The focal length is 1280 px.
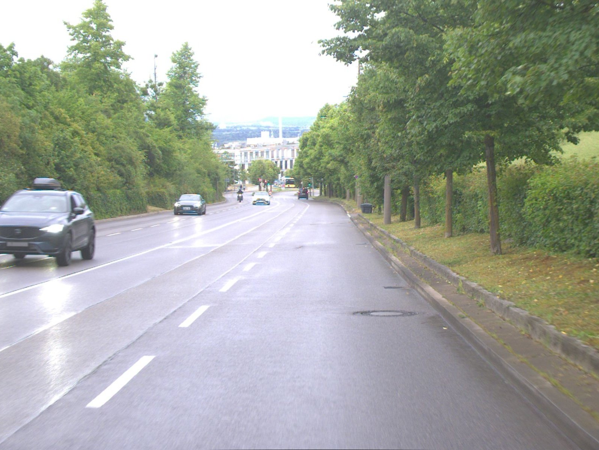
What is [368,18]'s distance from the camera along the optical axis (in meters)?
23.0

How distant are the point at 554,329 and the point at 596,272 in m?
4.81

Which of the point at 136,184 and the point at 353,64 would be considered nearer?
the point at 353,64

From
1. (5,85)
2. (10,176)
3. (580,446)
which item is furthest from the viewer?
(5,85)

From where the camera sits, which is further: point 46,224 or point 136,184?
point 136,184

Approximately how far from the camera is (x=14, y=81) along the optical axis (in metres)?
53.8

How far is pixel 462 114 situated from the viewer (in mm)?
21460

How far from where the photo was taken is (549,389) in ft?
31.8

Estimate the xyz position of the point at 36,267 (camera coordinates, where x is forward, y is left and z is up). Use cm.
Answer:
(2773, 566, -90)

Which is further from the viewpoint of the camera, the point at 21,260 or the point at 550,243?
the point at 21,260

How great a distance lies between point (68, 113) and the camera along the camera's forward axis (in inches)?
2636

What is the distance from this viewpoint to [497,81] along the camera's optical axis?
49.6ft

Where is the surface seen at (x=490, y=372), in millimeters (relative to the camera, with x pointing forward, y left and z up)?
(11760, -1752, -1348)

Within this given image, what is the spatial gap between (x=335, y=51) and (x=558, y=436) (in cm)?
1521

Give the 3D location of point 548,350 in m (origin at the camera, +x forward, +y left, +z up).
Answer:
(11.80, -2.29, -1.14)

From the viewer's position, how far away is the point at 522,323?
46.1 feet

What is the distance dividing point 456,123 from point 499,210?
24.5 ft

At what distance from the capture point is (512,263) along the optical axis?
20909 millimetres

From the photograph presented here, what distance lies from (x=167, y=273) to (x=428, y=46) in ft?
25.0

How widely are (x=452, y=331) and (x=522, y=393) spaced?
4858mm

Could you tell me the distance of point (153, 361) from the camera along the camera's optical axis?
12141 millimetres

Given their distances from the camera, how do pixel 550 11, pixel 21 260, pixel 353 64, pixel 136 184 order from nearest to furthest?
pixel 550 11, pixel 353 64, pixel 21 260, pixel 136 184

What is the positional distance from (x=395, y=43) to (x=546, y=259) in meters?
5.22
